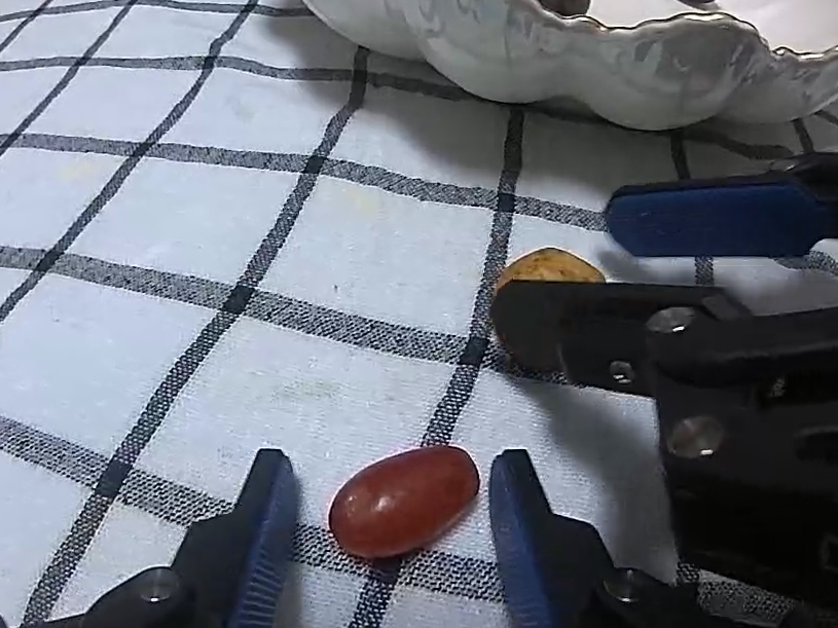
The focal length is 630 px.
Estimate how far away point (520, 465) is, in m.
0.115
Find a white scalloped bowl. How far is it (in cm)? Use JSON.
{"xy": [800, 20], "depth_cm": 22.0}
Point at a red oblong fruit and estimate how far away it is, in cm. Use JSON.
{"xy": [406, 497], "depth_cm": 11.2}
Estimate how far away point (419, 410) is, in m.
0.139
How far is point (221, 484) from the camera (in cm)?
12.8
